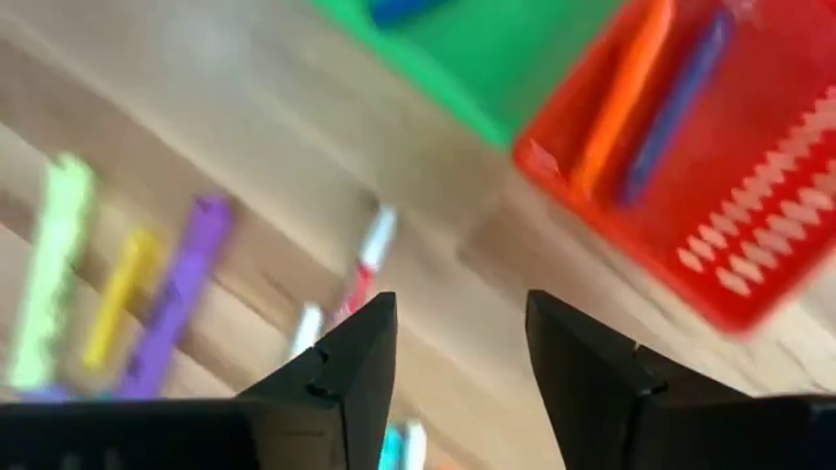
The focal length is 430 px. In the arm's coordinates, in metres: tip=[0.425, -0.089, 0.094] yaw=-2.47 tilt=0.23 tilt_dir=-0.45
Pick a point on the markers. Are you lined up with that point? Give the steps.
Markers: pixel (171, 300)
Spot straight below the gripper: (467, 242)
Gap right in the picture ≈ -0.141 m
Gap up in the picture ≈ -0.027 m
Picture right, in the arm's axes = (cos(yaw), sin(yaw)) = (cos(-2.47), sin(-2.47)) = (-0.783, -0.622)
Picture up, in the arm's axes = (-sin(yaw), cos(yaw)) = (0.622, -0.783)
Move = gap right · picture right + gap up · picture up = -0.141 · (-0.783, -0.622) + (-0.027) · (0.622, -0.783) = (0.094, 0.109) m
Target = tip + move = (0.425, -0.089) + (0.094, 0.109) = (0.519, 0.020) m
Distance to move = √(0.094² + 0.109²) = 0.144 m
Lined up (within 0.02 m)? 0.144 ≥ 0.02, so no
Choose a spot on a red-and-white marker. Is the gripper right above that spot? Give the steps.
Red-and-white marker: pixel (363, 266)
Spot straight below the gripper: (467, 242)
Gap right in the picture ≈ -0.049 m
Gap up in the picture ≈ -0.011 m
Picture right, in the arm's axes = (cos(yaw), sin(yaw)) = (cos(-2.47), sin(-2.47)) = (-0.783, -0.622)
Picture up, in the arm's axes = (-sin(yaw), cos(yaw)) = (0.622, -0.783)
Move = gap right · picture right + gap up · picture up = -0.049 · (-0.783, -0.622) + (-0.011) · (0.622, -0.783) = (0.032, 0.039) m
Target = tip + move = (0.425, -0.089) + (0.032, 0.039) = (0.457, -0.050) m
Distance to move = √(0.032² + 0.039²) = 0.050 m
Lined up (within 0.02 m)? 0.050 ≥ 0.02, so no
